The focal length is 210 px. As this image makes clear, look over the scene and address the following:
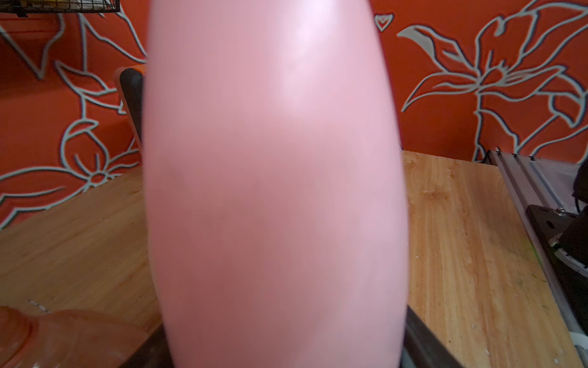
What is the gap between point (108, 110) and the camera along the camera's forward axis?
0.456m

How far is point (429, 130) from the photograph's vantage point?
539 mm

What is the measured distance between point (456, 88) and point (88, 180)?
81.4 centimetres

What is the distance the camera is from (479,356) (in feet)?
0.616

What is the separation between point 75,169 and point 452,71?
807mm

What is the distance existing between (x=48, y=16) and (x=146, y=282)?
44.0 cm

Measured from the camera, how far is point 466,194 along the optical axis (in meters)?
0.365

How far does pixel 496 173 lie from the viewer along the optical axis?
1.354ft

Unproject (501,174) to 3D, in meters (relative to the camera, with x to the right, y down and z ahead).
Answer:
(0.405, -0.018, 0.410)

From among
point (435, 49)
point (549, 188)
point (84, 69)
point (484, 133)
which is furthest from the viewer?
point (484, 133)

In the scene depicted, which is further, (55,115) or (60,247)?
(55,115)

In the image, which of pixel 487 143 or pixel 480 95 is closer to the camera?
pixel 480 95

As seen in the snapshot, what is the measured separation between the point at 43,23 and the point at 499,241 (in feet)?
2.484

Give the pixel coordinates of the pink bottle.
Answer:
(273, 160)

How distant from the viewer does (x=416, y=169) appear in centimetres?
43.6

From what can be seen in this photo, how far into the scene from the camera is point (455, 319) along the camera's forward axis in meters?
0.213

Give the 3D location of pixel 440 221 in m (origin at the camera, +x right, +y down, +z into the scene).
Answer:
(0.221, 0.052, 0.320)

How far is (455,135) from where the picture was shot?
518 mm
